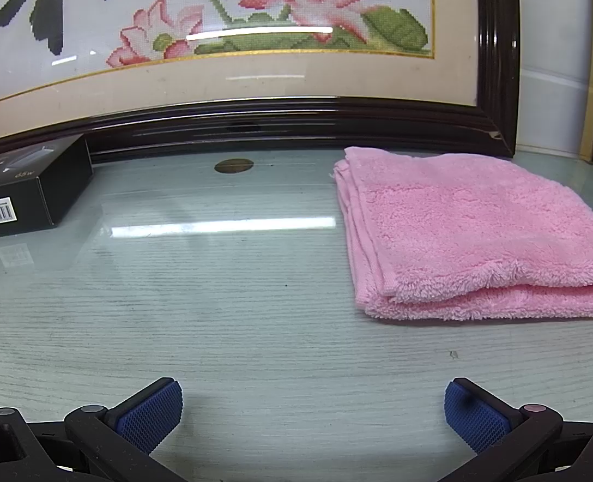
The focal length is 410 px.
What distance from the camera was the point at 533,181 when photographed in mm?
248

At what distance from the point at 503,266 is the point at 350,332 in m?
0.078

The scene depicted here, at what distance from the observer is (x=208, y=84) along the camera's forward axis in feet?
1.211

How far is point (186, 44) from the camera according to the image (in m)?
0.355

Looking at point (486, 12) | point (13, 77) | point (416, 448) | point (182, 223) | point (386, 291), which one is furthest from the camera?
point (13, 77)

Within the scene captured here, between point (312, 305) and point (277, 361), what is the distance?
40 millimetres

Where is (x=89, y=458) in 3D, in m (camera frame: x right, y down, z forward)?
(-0.046, 0.045, 0.070)

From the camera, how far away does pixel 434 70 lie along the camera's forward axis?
14.02 inches

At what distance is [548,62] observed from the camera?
0.394m

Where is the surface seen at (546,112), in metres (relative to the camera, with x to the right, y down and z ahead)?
(0.307, -0.170, 0.422)

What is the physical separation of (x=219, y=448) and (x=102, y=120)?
35.6 cm

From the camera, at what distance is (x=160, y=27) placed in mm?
349

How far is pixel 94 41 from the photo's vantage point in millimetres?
350

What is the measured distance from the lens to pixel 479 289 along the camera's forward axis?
0.577 feet

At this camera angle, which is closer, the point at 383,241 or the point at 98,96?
the point at 383,241

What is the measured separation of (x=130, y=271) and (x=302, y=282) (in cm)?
10.5

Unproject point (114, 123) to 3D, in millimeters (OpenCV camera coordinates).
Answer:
(-185, -124, 376)

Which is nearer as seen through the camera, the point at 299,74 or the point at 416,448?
the point at 416,448

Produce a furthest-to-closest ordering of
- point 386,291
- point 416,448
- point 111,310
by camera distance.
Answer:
point 111,310 → point 386,291 → point 416,448

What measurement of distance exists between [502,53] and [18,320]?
45.4cm

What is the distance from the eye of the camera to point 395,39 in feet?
1.143

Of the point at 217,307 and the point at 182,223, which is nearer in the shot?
the point at 217,307

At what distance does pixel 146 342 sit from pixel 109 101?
0.297 metres
